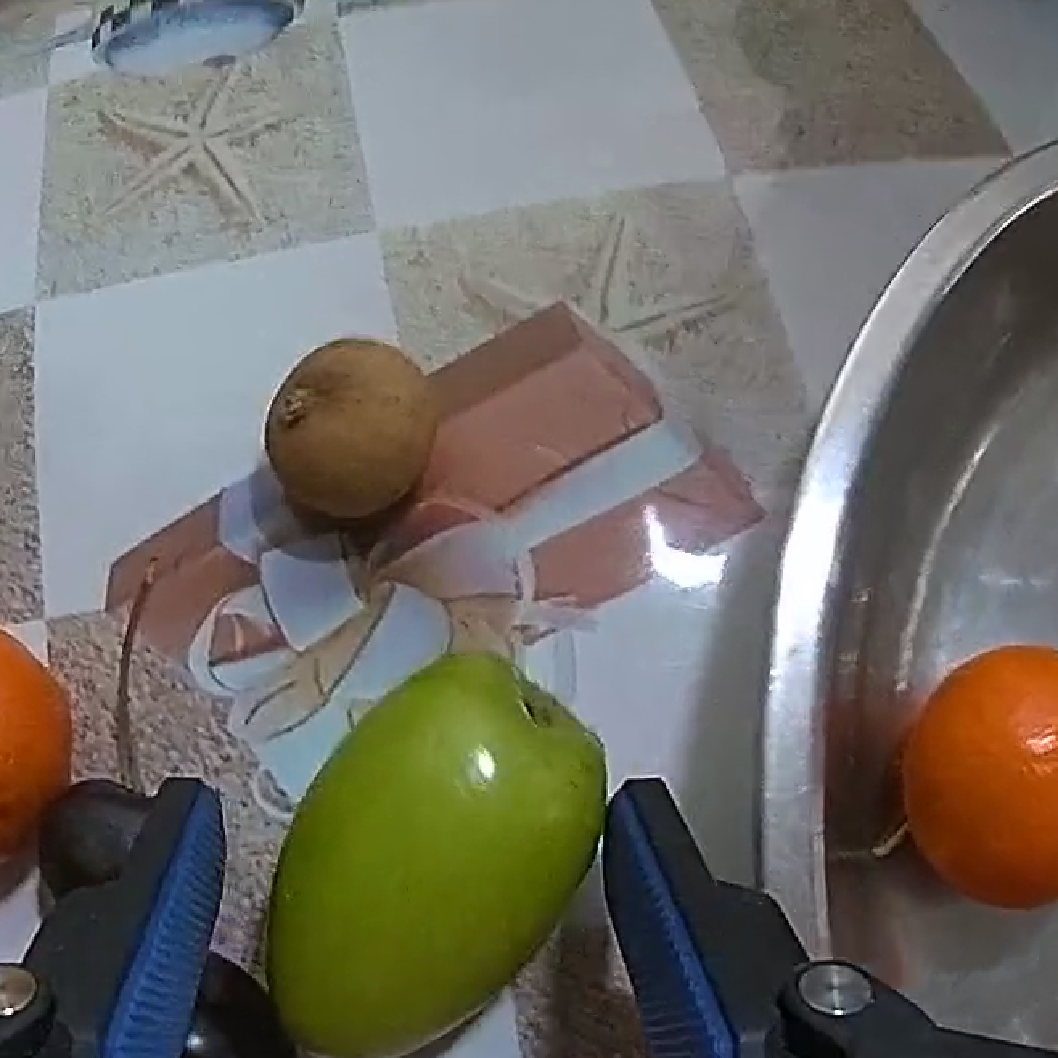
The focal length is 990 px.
Given the green mango at (439, 841) and the brown fruit at (349, 422), the object that is smaller in reality is the brown fruit.
In this shot, the vertical image direction of the green mango at (439, 841) with respect to the brown fruit at (349, 422) is down.
